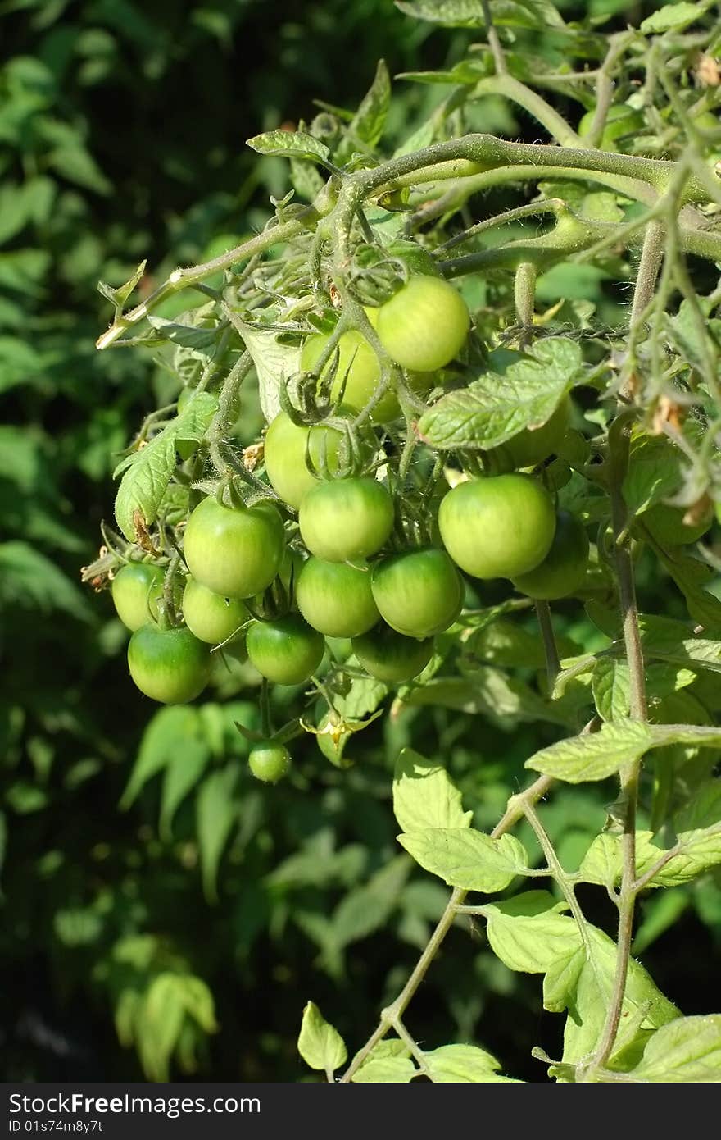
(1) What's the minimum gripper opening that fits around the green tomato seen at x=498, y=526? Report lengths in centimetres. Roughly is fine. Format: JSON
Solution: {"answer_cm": 3}
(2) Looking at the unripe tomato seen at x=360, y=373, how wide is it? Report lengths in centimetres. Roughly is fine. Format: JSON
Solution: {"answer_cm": 4}
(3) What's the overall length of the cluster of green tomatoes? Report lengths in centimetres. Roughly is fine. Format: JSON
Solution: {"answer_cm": 15}
